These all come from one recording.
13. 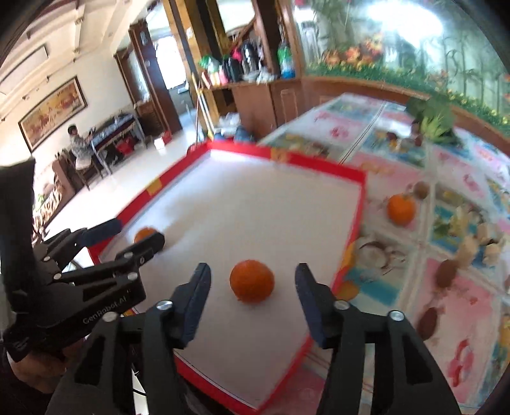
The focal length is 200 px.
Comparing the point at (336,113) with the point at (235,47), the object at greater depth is the point at (235,47).
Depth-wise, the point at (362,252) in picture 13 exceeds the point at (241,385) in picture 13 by 0.06 m.
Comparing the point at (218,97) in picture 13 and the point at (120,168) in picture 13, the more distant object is the point at (120,168) in picture 13.
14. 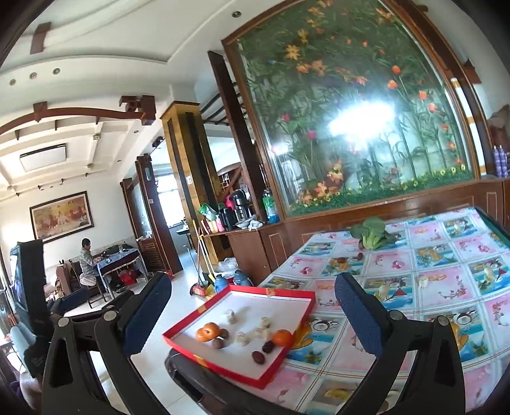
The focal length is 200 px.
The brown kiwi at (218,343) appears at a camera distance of 0.31 m.
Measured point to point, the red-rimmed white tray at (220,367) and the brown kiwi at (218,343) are 0.08 m apart.
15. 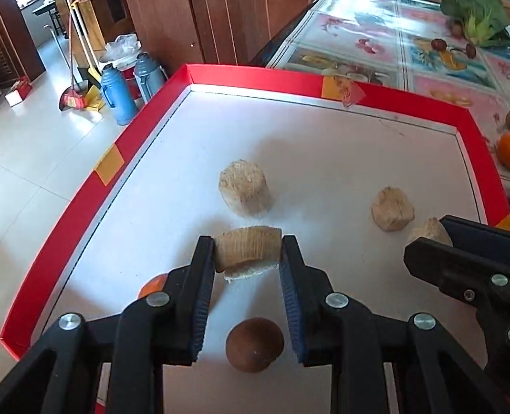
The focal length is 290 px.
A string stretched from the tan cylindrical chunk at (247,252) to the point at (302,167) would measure 0.10 m.
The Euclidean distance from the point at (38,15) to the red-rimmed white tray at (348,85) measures 4.55 m.
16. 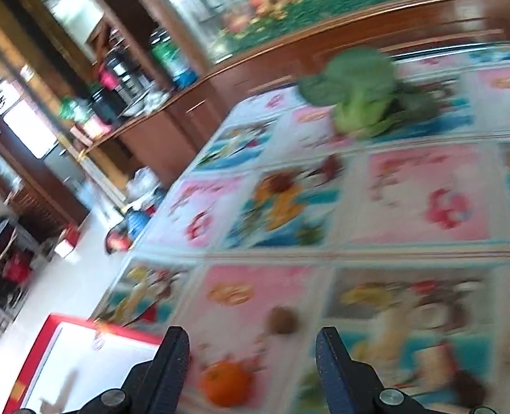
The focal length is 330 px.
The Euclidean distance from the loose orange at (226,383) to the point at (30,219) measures 4.31 m.
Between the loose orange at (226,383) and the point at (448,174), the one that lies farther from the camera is the point at (448,174).
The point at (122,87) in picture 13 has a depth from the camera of 3.05 m.
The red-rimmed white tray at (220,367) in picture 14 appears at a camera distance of 0.24 m.
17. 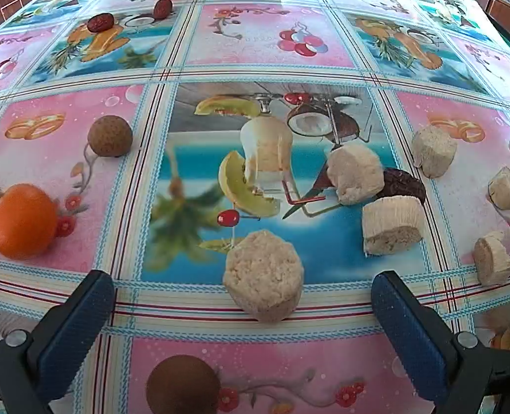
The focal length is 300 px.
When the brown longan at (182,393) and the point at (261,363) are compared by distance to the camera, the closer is the brown longan at (182,393).
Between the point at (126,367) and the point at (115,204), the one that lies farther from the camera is the point at (115,204).
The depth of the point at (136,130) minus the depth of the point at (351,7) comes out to -0.12 m.
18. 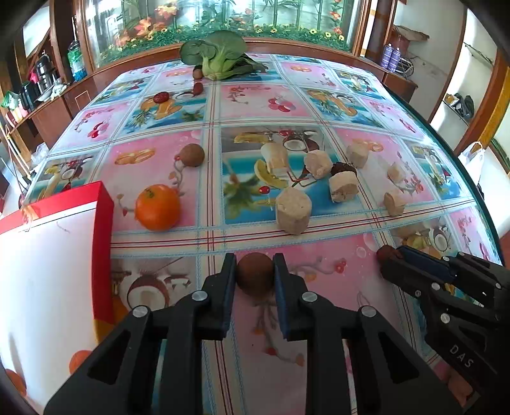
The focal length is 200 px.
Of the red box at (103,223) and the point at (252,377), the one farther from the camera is the red box at (103,223).
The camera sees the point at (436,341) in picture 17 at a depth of 0.07 m.
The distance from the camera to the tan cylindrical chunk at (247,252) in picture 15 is 0.11 m.
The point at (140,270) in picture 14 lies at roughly 3.50 m from the camera.
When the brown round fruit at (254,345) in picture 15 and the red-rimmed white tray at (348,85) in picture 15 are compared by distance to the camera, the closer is the brown round fruit.
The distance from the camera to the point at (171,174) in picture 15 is 0.19 m.
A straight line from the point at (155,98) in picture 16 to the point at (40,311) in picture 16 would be 2.22 m long.
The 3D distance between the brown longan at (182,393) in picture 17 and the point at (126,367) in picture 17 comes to 0.03 m.
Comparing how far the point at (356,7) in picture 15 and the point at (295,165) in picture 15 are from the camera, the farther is the point at (356,7) in picture 15.
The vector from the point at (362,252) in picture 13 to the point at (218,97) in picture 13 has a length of 2.06 m.
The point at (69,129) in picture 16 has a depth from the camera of 1.81 m.
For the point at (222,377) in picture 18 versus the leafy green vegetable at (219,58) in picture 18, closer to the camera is the point at (222,377) in picture 18.
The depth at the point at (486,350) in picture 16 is 0.15 m.
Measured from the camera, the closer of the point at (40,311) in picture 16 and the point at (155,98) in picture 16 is the point at (155,98) in picture 16.
